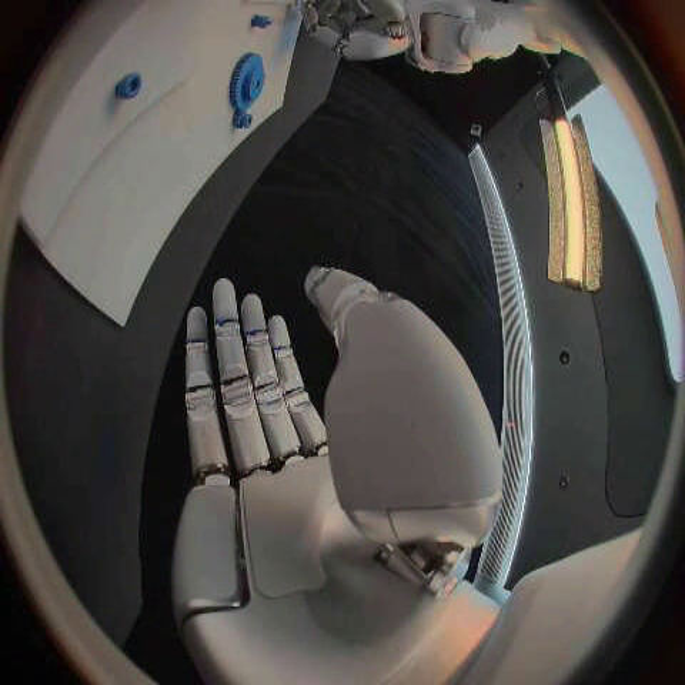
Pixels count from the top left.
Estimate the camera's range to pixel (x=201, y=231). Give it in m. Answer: 0.220 m
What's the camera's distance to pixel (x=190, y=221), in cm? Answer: 18.1 cm
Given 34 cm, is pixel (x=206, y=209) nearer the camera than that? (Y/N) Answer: Y
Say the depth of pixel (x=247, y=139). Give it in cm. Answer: 21.5 cm
